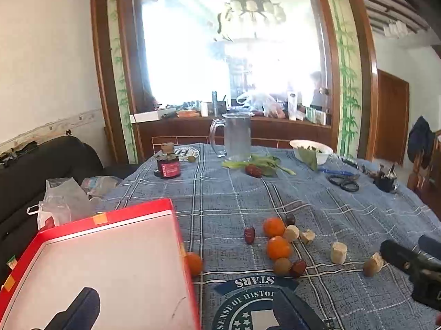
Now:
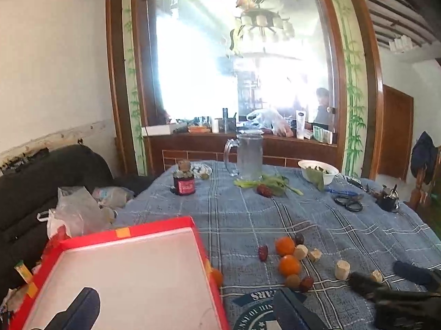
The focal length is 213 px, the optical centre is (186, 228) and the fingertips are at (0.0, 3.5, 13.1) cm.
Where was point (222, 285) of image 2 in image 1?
[202, 271]
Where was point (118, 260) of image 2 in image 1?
[95, 248]
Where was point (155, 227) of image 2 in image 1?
[133, 212]
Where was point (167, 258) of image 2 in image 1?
[143, 244]
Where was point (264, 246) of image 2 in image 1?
[251, 227]
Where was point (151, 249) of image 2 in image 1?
[127, 236]
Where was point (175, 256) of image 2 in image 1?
[152, 241]
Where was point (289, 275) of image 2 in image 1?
[278, 259]
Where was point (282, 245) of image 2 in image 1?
[270, 225]
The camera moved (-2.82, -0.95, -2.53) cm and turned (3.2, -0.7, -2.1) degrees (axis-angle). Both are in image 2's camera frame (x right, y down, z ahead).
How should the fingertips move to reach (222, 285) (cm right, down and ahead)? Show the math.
Match in image 1: (202, 271)
Lens distortion: small
Corrected for the turn = (202, 271) rotated by (-3.2, 0.7, 2.1) degrees = (203, 284)
Disparity in x = 203 - 222 = -19 px
Pixels from centre = 203 - 186 = 17 px
Depth = (focal length · move right - pixels from centre · move ahead) / disparity = (213 · (-2.82) - 17 · (-2.53)) / (-19) = (-600.66 - (-43.01)) / (-19) = -557.65 / (-19) = 29.3 cm
Right of the camera ≈ 5.1 cm
Down from the camera ≈ 8.1 cm
From the fingertips = (right, down, depth) - fingertips = (5.1, 8.1, 29.3) - (0.0, 3.5, 13.1) = (5.1, 4.6, 16.2) cm
Would closing now pinch that exact spot? no
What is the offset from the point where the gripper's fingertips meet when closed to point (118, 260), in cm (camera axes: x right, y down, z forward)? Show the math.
Match in image 1: (95, 248)
Lens distortion: too large to triangulate
Depth by eye ≈ 32.3 cm
Right of the camera ≈ -10.7 cm
Down from the camera ≈ 5.1 cm
From the fingertips = (right, down, depth) - fingertips = (-10.7, 5.1, 32.3) - (0.0, 3.5, 13.1) = (-10.7, 1.6, 19.2) cm
Would closing now pinch that exact spot? no
